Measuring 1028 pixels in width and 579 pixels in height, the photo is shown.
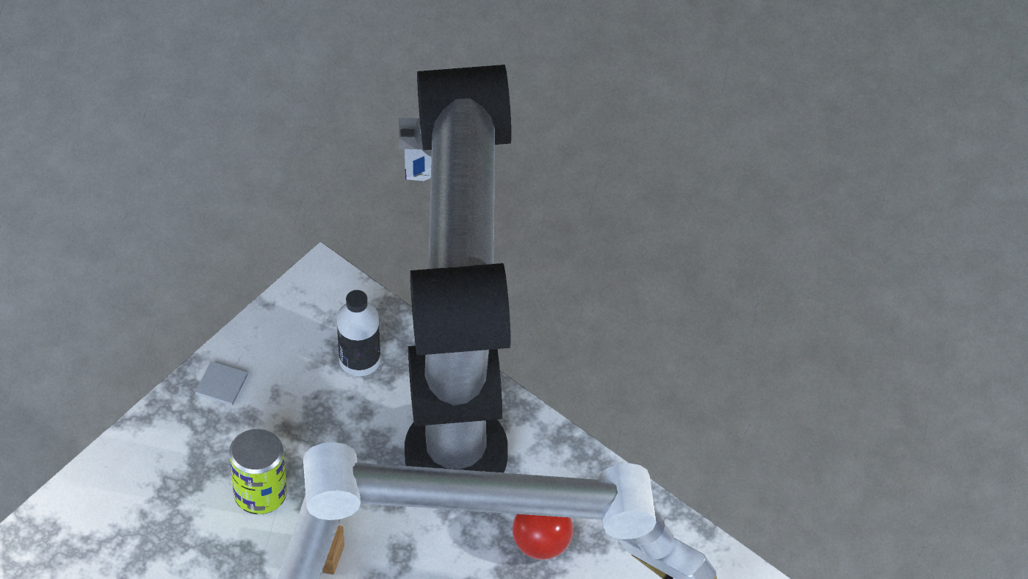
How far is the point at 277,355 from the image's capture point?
5341 mm

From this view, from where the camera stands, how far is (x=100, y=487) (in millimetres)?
5206

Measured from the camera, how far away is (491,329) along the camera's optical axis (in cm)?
472.7

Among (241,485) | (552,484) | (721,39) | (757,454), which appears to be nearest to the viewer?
(552,484)

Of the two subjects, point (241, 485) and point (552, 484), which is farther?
point (241, 485)

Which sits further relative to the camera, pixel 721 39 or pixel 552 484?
pixel 721 39

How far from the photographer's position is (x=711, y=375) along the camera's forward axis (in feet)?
20.276

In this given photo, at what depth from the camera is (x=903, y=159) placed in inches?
254.02

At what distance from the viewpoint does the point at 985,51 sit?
659.6 cm

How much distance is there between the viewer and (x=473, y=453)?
5167mm

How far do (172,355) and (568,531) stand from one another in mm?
1294

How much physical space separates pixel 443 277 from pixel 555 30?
194.5 cm

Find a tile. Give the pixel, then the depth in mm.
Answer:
[221,383], 5303 mm

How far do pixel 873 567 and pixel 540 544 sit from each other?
40.59 inches

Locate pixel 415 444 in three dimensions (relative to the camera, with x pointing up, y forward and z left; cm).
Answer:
(-21.5, 520.8, 13.8)

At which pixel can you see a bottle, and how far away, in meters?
(358, 335), 5.239 meters

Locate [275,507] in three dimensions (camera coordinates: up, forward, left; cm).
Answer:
(-30.1, 517.5, 33.0)

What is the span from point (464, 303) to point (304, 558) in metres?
0.390

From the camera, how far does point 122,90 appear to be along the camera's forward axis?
6538mm
